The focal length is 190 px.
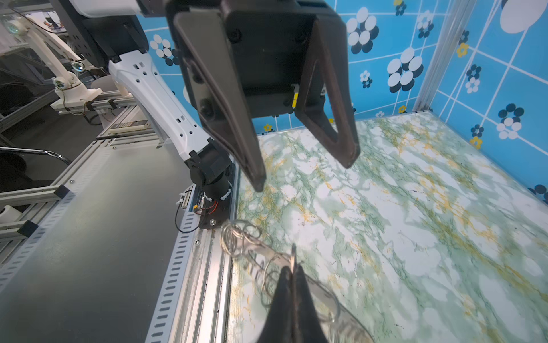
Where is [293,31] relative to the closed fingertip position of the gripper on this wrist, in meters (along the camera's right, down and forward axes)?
(0.004, -0.128, 0.021)

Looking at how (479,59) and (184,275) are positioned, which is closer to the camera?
(184,275)

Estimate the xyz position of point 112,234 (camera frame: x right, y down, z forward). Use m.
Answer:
(-0.405, 0.145, 0.447)

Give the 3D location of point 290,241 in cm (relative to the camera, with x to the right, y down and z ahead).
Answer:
(1.3, 14.9, 41.4)

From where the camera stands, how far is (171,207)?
0.491m

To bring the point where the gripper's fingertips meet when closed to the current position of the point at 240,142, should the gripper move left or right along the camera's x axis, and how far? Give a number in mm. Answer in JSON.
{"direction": "left", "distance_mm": 21}

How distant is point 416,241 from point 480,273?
0.107 metres

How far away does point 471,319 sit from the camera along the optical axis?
1.017 feet

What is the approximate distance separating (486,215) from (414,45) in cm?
52.1

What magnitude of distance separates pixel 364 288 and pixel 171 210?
0.467 meters

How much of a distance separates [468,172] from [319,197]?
1.368 feet

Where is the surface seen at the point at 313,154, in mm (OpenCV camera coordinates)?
(91, -41, 604)

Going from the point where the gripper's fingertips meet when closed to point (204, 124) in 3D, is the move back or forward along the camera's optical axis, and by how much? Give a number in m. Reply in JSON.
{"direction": "forward", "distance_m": 0.028}

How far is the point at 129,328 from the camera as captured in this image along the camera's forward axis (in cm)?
32.5

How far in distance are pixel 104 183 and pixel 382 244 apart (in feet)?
2.502

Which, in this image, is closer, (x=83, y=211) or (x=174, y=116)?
(x=174, y=116)

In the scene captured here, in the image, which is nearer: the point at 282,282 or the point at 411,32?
the point at 282,282

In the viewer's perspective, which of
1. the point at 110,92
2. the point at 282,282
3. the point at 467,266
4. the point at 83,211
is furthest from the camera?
the point at 110,92

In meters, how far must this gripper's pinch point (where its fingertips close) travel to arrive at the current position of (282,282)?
0.016

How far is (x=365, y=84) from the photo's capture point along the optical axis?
70.2 cm

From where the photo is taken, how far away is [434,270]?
0.362 m

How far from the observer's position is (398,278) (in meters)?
0.356

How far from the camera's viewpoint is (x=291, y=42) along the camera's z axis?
0.121 m

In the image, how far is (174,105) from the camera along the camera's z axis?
37.8 centimetres

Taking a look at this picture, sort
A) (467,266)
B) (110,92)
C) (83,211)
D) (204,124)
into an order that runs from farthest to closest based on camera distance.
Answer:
1. (110,92)
2. (83,211)
3. (467,266)
4. (204,124)

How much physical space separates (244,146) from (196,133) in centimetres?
36.4

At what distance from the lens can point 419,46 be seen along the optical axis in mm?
639
